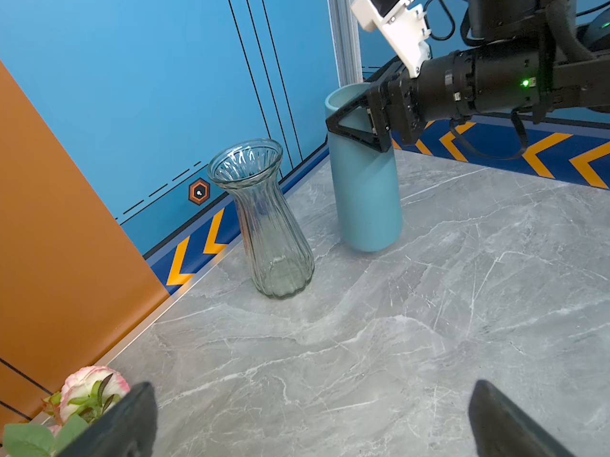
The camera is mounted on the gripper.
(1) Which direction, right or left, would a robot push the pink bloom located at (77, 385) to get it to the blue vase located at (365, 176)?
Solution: right
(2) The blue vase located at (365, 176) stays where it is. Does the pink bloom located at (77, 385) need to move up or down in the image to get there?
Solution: up
